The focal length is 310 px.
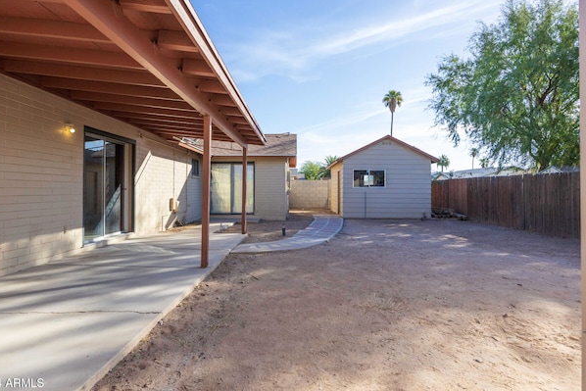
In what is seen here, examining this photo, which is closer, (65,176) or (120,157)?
(65,176)

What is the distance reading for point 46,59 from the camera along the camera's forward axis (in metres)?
3.42

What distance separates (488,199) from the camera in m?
12.2

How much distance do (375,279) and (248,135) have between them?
15.7ft

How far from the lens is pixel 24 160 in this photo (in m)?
4.35

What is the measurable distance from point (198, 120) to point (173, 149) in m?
3.85

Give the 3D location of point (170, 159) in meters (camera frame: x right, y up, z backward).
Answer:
(-3.85, 1.14, -9.71)

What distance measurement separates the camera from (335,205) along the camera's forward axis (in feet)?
53.3

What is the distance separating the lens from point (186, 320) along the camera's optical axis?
10.2 feet

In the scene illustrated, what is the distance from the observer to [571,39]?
37.7ft

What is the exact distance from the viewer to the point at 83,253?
555 centimetres

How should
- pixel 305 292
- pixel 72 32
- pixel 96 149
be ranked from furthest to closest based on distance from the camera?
pixel 96 149 > pixel 305 292 > pixel 72 32

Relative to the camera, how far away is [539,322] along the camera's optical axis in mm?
3213

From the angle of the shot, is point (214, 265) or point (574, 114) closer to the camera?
point (214, 265)

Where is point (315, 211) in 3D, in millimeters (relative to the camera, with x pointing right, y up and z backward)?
(1245, -895, -17861)

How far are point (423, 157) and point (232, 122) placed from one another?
969cm

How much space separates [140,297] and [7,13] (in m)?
3.01

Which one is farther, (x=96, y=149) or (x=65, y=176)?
(x=96, y=149)

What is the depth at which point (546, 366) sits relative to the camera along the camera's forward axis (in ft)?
8.00

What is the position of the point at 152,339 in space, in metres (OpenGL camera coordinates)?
(-1.21, -1.24, -2.67)

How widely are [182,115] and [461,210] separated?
42.1 ft

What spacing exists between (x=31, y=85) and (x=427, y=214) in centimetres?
1352

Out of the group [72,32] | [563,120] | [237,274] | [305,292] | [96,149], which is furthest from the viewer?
[563,120]
